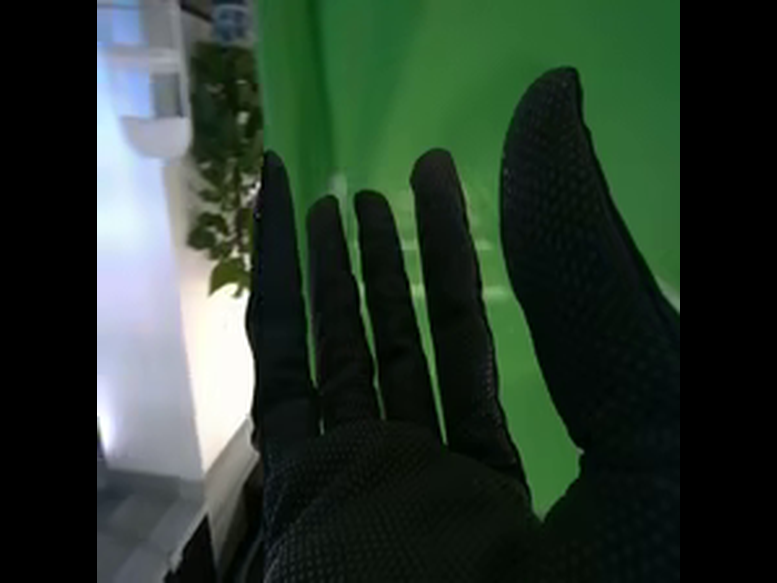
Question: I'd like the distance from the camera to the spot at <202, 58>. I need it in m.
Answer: 2.44 m

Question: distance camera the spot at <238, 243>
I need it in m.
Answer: 2.66 m

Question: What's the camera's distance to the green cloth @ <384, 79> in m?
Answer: 1.04 m

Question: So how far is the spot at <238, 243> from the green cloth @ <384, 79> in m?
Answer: 2.12 m

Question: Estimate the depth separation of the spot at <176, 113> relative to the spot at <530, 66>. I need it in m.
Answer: 1.28 m

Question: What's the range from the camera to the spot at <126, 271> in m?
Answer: 2.43 m

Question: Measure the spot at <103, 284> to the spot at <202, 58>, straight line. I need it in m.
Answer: 1.36 m

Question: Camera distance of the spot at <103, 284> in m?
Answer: 2.46 m

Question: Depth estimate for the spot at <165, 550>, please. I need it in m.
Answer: 2.42 m

